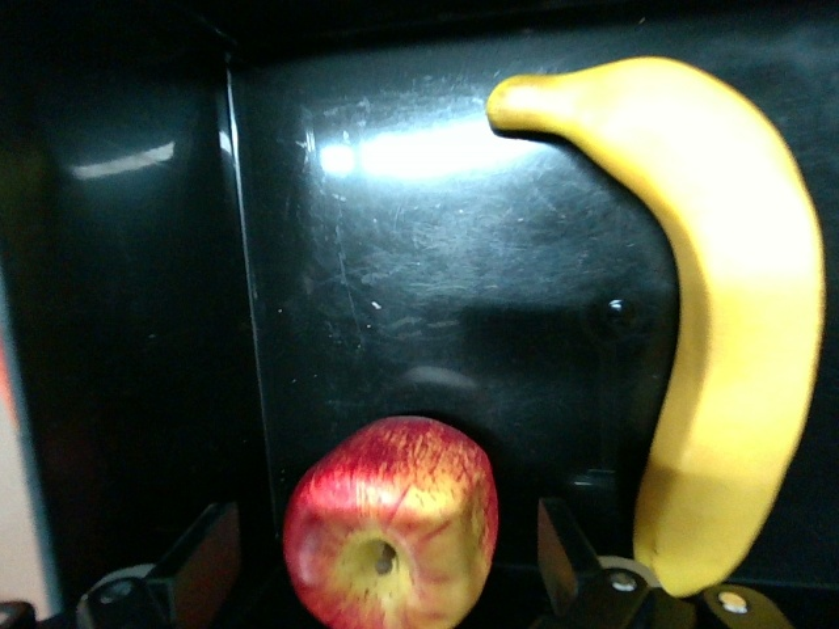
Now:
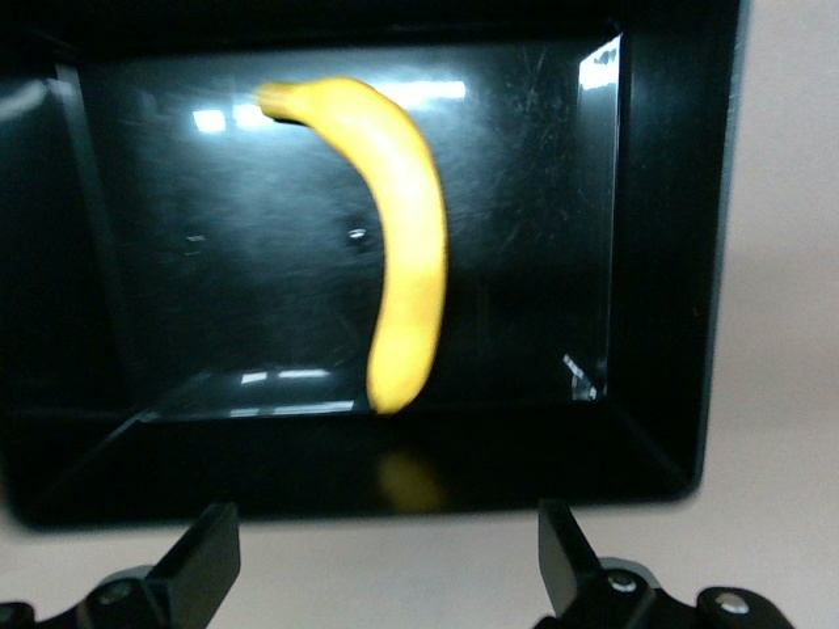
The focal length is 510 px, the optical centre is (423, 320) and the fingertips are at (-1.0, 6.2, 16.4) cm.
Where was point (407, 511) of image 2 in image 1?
out of view
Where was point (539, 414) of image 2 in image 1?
out of view
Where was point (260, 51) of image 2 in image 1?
[498, 36]
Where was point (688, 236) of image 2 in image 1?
out of view
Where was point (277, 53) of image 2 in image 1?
[524, 36]
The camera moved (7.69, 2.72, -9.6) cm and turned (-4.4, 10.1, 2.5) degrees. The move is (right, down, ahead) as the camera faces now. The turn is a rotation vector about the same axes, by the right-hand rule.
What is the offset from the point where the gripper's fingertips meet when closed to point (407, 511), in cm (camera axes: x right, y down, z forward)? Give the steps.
In image 1: out of view, so can't triangulate
Depth by eye ≈ 22.3 cm
Right of the camera = (x - centre x) * depth / focal length = (407 - 423) * 22.3 / 510 = -0.7 cm
Down from the camera = (y - centre y) * depth / focal length = (511 - 320) * 22.3 / 510 = 8.4 cm
From the fingertips = (right, down, depth) - fingertips = (-0.7, 8.4, 22.3) - (-1.0, 6.2, 16.4) = (0.3, 2.2, 5.9) cm
Would the fingertips close on that exact spot? no
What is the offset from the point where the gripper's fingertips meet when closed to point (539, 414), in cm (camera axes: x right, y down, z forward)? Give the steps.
In image 1: out of view, so can't triangulate
Depth by eye ≈ 30.5 cm
Right of the camera = (x - centre x) * depth / focal length = (539 - 423) * 30.5 / 510 = 6.9 cm
Down from the camera = (y - centre y) * depth / focal length = (414 - 320) * 30.5 / 510 = 5.6 cm
From the fingertips = (right, down, depth) - fingertips = (6.9, 5.6, 30.5) - (-1.0, 6.2, 16.4) = (7.9, -0.6, 14.1) cm
Would the fingertips close on that exact spot? no
